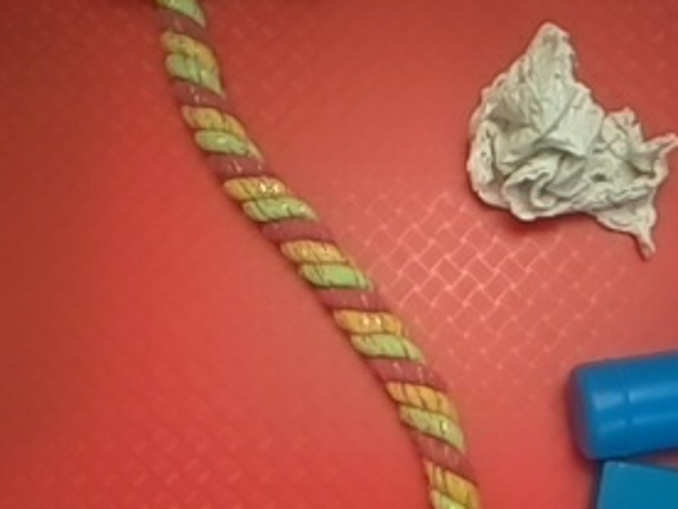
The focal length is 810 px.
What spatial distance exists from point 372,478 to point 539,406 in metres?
0.07

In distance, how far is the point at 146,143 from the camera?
327mm

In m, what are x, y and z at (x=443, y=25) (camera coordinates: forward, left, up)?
(0.321, -0.039, 0.087)

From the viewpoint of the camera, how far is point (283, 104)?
32.0 centimetres

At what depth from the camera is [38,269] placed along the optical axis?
0.32m

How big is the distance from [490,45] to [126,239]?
15.4cm

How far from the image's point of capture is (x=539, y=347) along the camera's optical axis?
0.940 ft

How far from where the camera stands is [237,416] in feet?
0.97

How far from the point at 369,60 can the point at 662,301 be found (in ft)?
0.47

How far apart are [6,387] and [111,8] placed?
0.496ft

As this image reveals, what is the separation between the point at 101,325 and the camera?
31.1 centimetres

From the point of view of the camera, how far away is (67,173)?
1.075 feet

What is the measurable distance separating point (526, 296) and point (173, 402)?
0.13 meters

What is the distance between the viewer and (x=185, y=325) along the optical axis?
0.31 m

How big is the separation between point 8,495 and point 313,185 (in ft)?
0.52

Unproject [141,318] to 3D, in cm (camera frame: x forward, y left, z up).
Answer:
(31.0, 7.3, -2.3)

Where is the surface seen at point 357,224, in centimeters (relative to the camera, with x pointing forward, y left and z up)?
(30.5, -0.6, 1.1)

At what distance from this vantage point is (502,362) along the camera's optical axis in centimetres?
28.7
